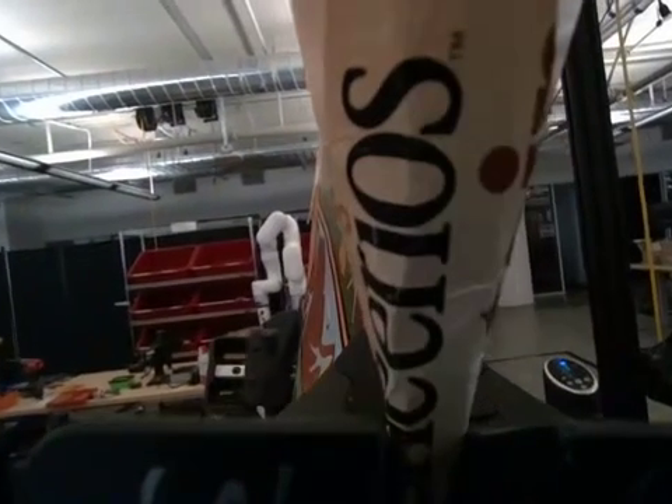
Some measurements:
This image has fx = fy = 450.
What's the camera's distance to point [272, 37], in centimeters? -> 357.1 cm.
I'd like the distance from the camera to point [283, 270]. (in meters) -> 2.388 m.
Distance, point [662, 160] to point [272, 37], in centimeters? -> 399.1 cm.
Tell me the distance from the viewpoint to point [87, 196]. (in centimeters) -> 485.9 cm.
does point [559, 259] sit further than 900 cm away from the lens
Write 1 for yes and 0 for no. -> 0
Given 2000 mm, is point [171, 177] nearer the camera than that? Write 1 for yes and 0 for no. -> 0
